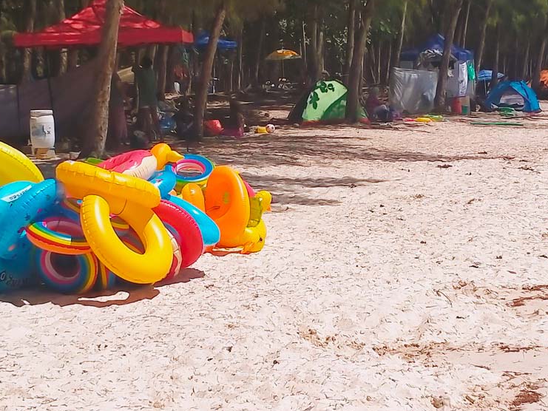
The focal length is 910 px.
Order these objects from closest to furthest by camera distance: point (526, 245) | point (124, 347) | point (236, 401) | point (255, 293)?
1. point (236, 401)
2. point (124, 347)
3. point (255, 293)
4. point (526, 245)

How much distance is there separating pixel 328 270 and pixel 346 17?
23.9 meters

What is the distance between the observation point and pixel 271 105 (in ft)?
110

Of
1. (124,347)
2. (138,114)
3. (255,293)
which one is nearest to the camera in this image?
(124,347)

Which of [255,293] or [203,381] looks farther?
[255,293]

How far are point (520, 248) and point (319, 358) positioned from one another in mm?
3927

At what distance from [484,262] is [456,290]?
3.55 feet

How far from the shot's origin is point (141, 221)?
6947 millimetres

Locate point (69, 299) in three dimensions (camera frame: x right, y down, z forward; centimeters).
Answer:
(-151, 69, 678)

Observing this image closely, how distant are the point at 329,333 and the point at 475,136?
56.1 ft

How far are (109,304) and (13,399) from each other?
1.85 m

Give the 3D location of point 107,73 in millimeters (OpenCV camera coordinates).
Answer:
(-2579, -2047, 14255)

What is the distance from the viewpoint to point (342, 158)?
17.2 m

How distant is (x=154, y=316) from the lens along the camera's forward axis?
6.41 metres

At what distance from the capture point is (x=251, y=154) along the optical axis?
17.3 m

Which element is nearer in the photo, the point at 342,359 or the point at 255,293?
the point at 342,359

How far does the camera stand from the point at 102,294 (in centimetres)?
693

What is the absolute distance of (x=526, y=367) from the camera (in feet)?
17.6

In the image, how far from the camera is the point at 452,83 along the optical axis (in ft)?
104

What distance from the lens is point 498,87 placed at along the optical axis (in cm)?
3285

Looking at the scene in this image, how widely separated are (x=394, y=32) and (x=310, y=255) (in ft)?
94.6

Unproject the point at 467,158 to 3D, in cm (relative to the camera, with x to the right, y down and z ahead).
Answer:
(366, -89, 1718)

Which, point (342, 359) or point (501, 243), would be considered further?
point (501, 243)
